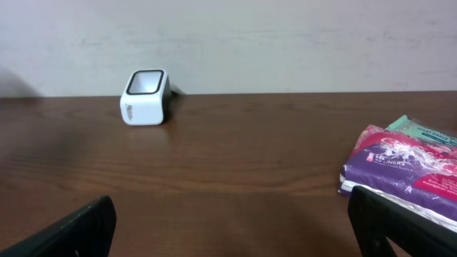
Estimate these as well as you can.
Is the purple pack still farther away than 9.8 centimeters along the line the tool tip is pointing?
Yep

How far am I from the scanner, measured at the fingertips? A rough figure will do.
42 centimeters

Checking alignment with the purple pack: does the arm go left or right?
Right

